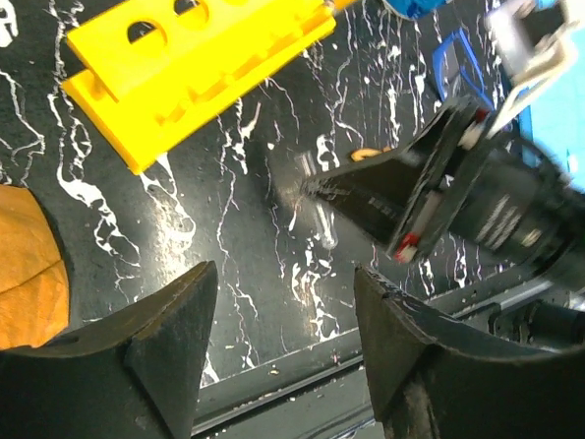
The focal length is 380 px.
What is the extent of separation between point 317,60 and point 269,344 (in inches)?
10.78

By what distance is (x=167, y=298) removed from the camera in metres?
0.101

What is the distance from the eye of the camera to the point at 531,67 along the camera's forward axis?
0.189 meters

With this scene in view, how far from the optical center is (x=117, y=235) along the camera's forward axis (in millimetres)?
286

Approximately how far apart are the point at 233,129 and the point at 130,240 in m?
0.125

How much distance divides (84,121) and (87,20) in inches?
2.87

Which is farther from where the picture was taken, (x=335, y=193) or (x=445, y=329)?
(x=335, y=193)

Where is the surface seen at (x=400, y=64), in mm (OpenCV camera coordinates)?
(120, -172, 425)

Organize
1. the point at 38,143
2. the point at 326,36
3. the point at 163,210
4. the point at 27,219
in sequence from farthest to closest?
the point at 326,36
the point at 163,210
the point at 38,143
the point at 27,219

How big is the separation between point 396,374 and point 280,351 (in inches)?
11.27

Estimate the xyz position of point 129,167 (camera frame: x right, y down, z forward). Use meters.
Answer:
(-0.123, -0.039, 0.287)

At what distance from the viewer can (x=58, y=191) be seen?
0.266m

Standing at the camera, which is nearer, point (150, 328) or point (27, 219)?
point (150, 328)

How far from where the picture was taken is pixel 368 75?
0.403 metres

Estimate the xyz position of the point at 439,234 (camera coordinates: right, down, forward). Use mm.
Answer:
(86, 9, 223)

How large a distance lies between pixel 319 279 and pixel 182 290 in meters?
0.281

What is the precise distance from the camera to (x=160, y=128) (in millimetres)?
285

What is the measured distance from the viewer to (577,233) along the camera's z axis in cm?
20.3

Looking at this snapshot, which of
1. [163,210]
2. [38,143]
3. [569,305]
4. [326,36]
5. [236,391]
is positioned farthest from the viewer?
[569,305]

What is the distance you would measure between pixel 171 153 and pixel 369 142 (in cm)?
20.6

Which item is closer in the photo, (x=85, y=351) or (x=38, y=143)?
(x=85, y=351)

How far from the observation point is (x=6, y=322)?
0.640ft

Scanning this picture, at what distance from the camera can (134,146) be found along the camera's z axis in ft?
0.907
